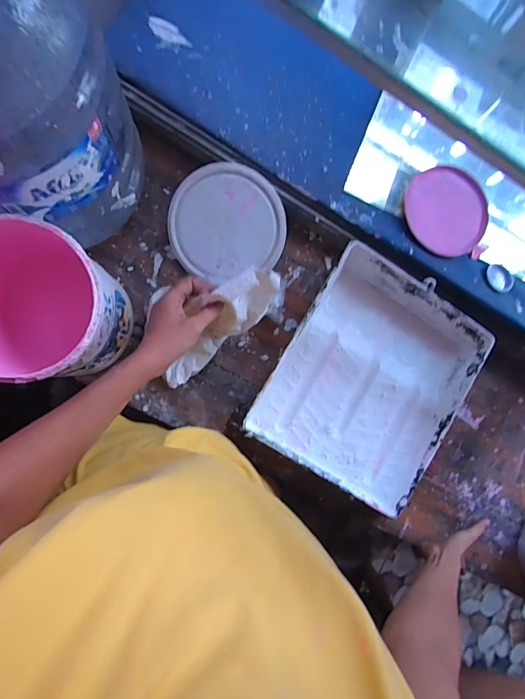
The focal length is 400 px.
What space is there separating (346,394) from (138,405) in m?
0.335

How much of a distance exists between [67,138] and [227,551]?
399 millimetres

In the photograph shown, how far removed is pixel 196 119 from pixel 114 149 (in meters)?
0.196

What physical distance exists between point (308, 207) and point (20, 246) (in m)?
0.414

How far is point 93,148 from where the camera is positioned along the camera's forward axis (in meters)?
0.447

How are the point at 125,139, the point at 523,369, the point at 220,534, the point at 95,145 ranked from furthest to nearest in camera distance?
the point at 523,369 > the point at 125,139 > the point at 95,145 > the point at 220,534

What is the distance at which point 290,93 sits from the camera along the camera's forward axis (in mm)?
664

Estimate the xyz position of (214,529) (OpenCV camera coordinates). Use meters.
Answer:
(-0.032, 0.123, 0.263)

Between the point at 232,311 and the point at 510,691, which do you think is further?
the point at 510,691

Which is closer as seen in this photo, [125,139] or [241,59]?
[125,139]

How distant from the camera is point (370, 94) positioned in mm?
661

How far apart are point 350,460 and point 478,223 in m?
0.445

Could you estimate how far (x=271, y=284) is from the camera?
50.6 cm

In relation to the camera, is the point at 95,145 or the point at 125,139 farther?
the point at 125,139

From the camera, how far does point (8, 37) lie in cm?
30.2

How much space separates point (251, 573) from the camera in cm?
24.5

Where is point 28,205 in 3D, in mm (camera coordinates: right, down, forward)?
(-254, -155, 458)

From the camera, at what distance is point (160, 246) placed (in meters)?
0.654

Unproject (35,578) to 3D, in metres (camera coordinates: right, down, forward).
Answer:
(-0.097, 0.099, 0.171)

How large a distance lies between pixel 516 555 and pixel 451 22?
1200mm

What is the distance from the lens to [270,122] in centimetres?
65.3

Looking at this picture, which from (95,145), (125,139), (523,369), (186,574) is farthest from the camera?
(523,369)

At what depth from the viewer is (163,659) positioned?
0.172 metres
